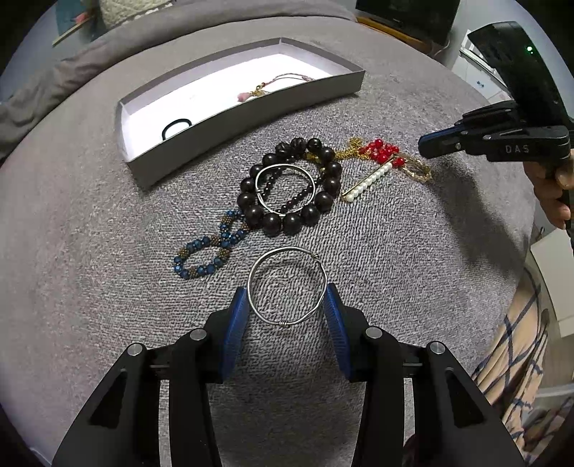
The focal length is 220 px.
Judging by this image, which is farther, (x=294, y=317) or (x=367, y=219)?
(x=367, y=219)

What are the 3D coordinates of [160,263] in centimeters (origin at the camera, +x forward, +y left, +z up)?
(14.8, 9.6, -2.0)

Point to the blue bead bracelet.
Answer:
[206,251]

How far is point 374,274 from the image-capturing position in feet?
0.48

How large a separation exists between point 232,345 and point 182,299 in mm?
77

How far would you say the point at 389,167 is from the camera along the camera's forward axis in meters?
0.17

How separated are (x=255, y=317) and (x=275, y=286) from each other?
0.02m

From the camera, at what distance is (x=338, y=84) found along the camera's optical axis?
20.9 centimetres

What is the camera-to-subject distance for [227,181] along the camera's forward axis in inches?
7.06

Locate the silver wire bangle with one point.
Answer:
[287, 285]

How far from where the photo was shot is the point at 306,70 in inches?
10.39

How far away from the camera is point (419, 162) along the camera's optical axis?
0.619 feet

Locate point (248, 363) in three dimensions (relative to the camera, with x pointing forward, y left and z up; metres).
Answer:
(0.123, 0.025, -0.080)

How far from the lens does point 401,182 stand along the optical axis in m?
0.17

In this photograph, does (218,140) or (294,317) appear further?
(218,140)

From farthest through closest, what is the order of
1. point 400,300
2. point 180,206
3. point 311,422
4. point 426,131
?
point 426,131 → point 180,206 → point 400,300 → point 311,422

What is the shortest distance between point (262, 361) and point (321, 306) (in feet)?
0.17

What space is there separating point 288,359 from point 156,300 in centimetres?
10.2

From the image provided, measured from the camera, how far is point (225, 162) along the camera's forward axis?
185mm
